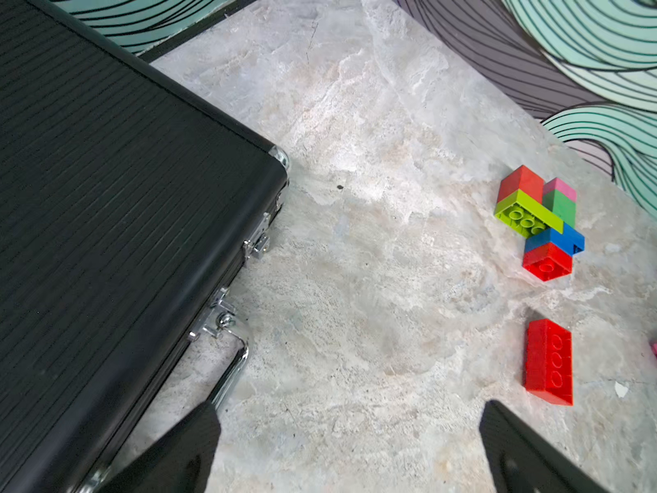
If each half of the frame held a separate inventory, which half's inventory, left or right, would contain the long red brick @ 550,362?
right
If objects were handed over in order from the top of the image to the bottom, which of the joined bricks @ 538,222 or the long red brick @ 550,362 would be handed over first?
the joined bricks
